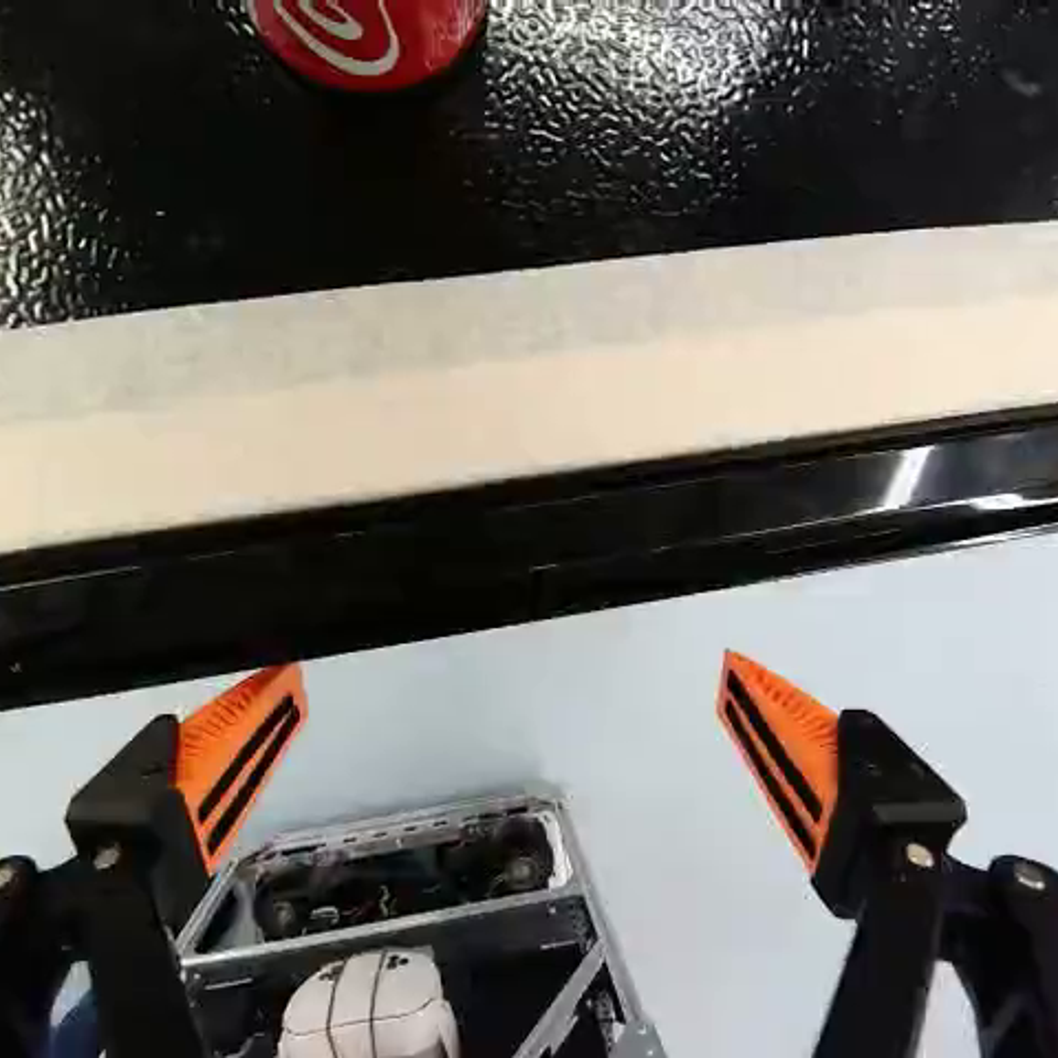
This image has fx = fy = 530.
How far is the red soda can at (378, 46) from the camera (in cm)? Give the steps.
True size ≈ 4.6 cm
Edges: (267, 46), (470, 46)
Apparent size = 470 - 267 = 203 px
Depth = focal length · true size / apparent size = 530 · 4.6 / 203 = 12.0 cm
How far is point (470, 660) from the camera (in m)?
0.925
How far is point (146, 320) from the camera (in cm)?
12.3
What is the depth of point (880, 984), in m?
0.083
